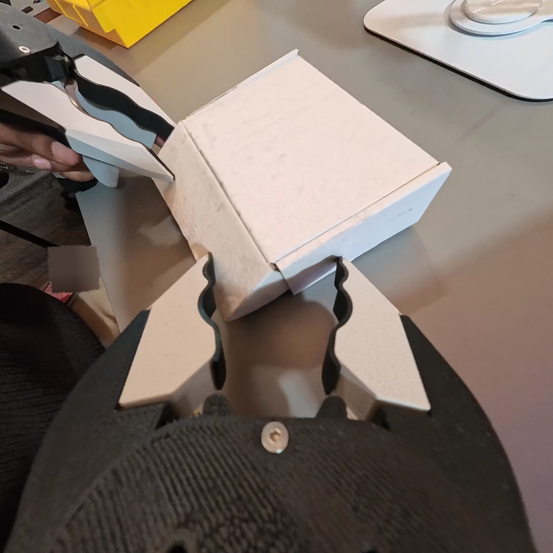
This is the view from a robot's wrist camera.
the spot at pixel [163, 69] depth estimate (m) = 0.317
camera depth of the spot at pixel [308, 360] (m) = 0.152
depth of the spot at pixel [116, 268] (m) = 0.207
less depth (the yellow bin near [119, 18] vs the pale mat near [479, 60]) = pale mat
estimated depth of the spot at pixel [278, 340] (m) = 0.159
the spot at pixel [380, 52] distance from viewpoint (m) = 0.250
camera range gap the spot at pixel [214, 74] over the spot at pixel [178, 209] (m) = 0.111
